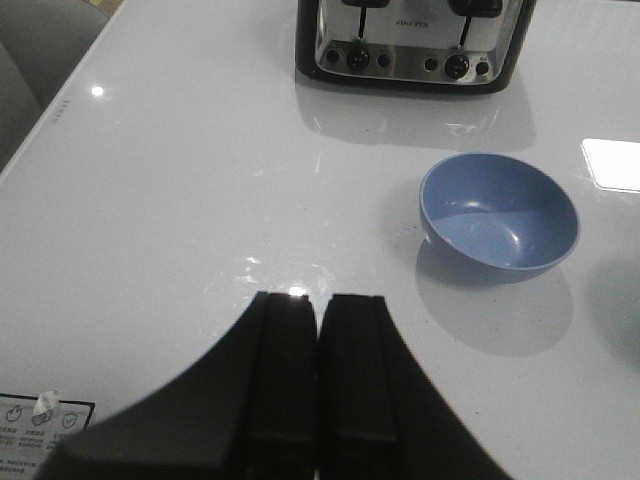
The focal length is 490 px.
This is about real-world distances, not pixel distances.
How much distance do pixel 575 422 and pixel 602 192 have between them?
261mm

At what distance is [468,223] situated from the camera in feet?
1.57

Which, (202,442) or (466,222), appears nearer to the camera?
(202,442)

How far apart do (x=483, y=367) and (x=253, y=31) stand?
1.774 ft

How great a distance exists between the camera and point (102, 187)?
1.621ft

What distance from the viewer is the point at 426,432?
0.237 ft

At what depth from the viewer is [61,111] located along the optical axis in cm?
56.8

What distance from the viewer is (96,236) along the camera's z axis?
45.4cm

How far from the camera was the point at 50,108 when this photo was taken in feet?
1.88

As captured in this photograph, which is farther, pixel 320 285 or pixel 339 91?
pixel 339 91

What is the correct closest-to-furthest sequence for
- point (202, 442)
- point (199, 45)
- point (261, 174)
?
point (202, 442) < point (261, 174) < point (199, 45)

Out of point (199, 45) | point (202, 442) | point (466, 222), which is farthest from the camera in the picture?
point (199, 45)

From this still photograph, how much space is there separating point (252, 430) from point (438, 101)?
0.59 m

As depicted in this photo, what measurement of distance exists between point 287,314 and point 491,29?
20.94 inches

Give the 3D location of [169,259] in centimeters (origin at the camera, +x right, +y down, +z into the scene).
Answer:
(-13.6, 3.7, 44.1)

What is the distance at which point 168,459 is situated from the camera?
6.0 centimetres

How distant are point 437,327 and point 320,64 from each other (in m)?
0.34

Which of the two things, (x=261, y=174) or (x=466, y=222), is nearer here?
(x=466, y=222)

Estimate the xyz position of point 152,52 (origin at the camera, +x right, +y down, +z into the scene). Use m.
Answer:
(-0.223, -0.219, 0.654)

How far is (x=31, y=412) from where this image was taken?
0.35 m

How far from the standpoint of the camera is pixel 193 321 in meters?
0.40

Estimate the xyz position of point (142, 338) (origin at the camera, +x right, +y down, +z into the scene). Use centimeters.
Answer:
(-14.1, 9.6, 39.1)

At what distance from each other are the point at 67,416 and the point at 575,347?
0.39m
